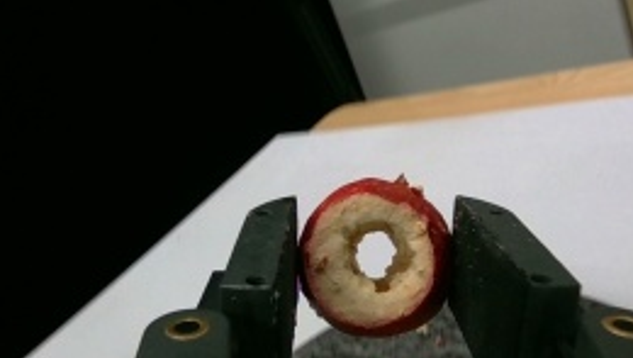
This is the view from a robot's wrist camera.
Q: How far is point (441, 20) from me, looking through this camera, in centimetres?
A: about 156.2 centimetres
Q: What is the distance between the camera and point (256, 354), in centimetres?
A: about 7.1 centimetres
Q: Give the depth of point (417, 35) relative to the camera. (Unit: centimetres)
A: about 163.8 centimetres
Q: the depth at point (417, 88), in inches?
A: about 68.4 inches
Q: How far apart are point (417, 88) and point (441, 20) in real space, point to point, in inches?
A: about 9.7 inches
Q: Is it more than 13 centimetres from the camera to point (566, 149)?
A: yes
